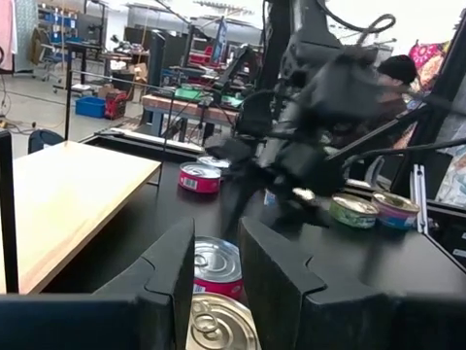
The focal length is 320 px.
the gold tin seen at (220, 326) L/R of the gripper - right
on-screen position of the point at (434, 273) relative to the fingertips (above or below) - below
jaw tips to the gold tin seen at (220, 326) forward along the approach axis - 11.0 cm
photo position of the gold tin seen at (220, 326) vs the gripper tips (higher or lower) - lower
